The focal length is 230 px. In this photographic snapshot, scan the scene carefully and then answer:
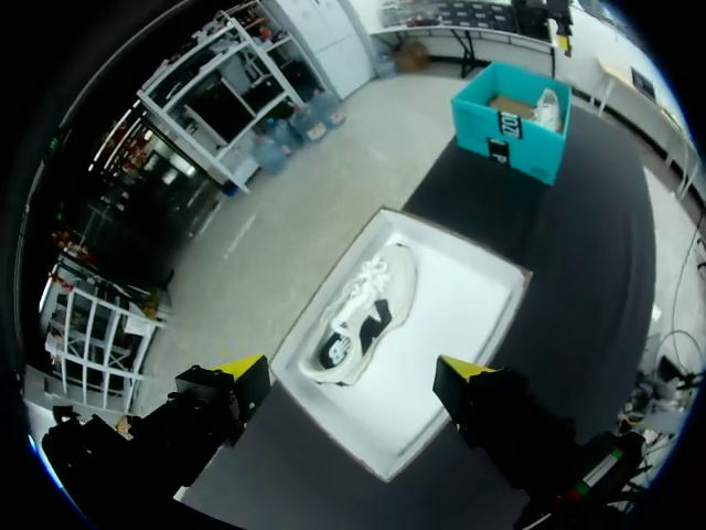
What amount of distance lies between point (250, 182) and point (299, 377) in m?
2.58

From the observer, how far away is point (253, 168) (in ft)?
7.30

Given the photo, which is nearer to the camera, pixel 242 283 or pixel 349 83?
pixel 242 283

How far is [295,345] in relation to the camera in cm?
39.1

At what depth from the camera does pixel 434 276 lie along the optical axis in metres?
0.43

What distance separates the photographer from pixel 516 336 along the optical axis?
1.083ft

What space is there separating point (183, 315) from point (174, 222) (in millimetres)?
2062

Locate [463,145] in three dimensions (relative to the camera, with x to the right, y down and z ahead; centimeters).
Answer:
(29.6, -34.3, 51.4)

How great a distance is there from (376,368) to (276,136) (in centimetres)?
234.2

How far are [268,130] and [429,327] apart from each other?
2.42 meters

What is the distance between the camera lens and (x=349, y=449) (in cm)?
28.2

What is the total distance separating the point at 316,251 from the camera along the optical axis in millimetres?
1584

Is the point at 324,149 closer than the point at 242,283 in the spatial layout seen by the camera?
No

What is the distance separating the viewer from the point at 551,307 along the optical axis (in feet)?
1.04

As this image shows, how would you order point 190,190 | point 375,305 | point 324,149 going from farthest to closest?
point 190,190
point 324,149
point 375,305

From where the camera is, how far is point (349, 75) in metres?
2.23

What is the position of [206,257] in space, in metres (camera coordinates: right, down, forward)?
(-1.609, -0.152, 2.175)

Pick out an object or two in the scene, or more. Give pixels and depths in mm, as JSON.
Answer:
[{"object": "sneaker", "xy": [364, 316], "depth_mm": 369}]
